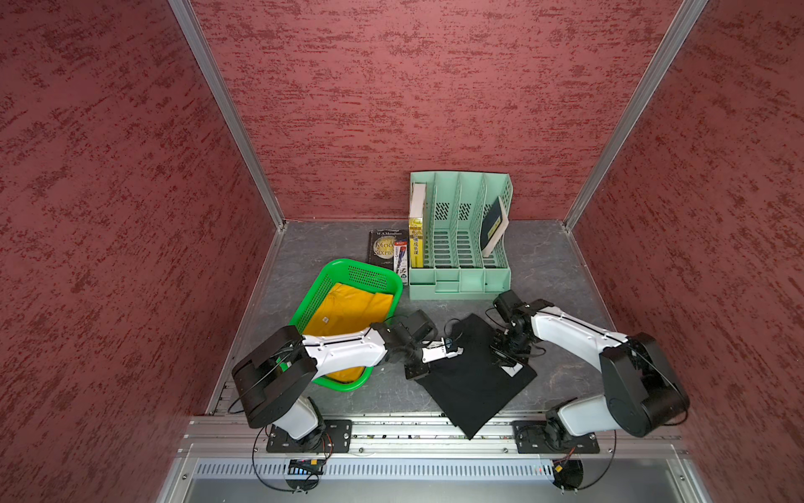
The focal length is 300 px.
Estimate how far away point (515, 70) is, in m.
0.826
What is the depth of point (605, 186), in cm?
105.5
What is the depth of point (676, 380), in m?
0.453
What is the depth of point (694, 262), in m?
0.727
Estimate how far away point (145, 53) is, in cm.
63.5
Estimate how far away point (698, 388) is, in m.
0.712
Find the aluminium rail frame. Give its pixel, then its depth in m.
(420, 458), 0.745 m
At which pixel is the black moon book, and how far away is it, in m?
(381, 241), 1.139 m
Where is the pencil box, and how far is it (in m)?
(400, 249), 1.094 m
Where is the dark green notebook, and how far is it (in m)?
(495, 221), 1.028 m
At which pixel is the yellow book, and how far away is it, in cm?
(416, 216), 86.7 cm
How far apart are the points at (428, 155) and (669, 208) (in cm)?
69.9
